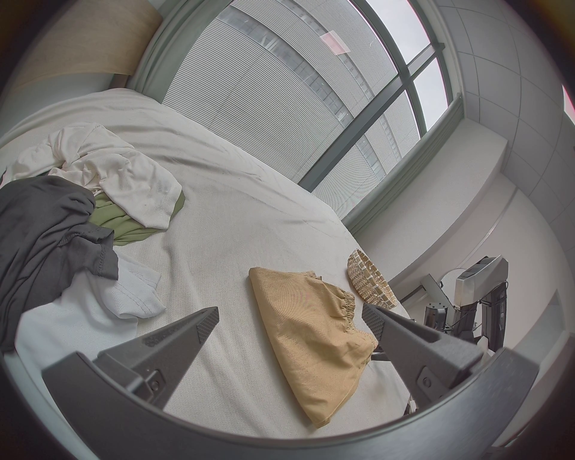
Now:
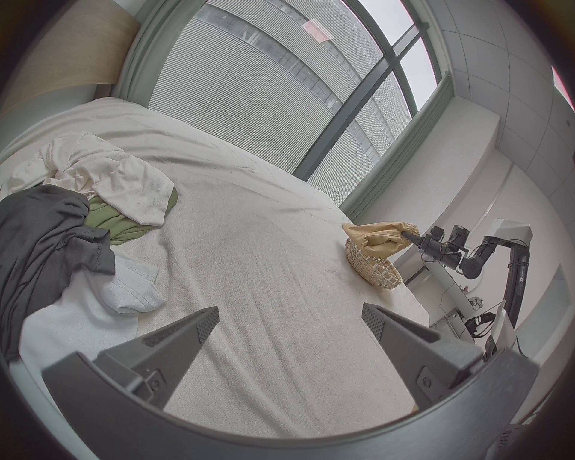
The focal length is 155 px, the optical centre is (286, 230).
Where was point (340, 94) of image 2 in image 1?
[352, 108]
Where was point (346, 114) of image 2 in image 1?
[356, 129]
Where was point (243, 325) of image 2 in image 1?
[240, 337]
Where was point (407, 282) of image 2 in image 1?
[402, 300]
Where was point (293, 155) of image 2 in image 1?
[300, 165]
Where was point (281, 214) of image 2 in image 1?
[284, 225]
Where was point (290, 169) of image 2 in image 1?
[295, 180]
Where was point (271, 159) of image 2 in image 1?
[278, 167]
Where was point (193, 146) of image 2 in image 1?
[203, 148]
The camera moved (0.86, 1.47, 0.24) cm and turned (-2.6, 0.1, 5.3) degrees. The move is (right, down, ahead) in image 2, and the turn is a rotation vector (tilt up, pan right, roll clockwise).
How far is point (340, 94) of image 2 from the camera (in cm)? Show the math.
Same point in image 1: (352, 108)
Lens distortion: too large to triangulate
Depth: about 105.6 cm
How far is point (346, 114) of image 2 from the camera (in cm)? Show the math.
Same point in image 1: (356, 129)
Lens distortion: too large to triangulate
Depth: about 111.5 cm
